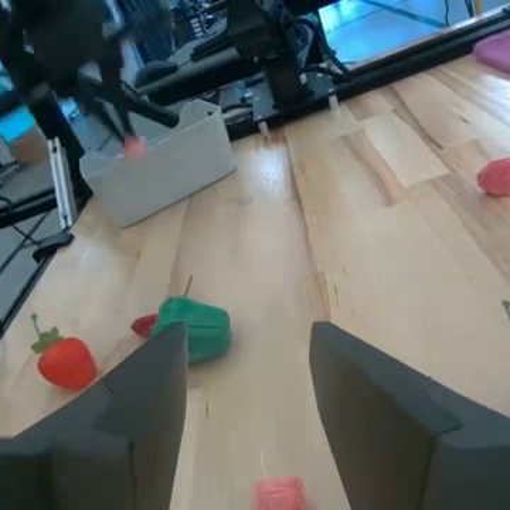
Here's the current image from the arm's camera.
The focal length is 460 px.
distance gripper fingertips→the strawberry at 65,366? A rough figure will do. Around 28 cm
Which direction, left or right, aligns the end effector with the red fruit at 140,326? Left
What lateral offset separates the thin green stem at 506,303 from the gripper's fingertips? A rough figure will do. 16 cm right
What is the forward (approach-axis) distance from the jaw tips to the thin green stem at 506,303? A rough figure will do. Around 15 cm
Along the approach direction, how far is the red fruit at 140,326 past the fingertips? A rough figure will do. Around 24 cm
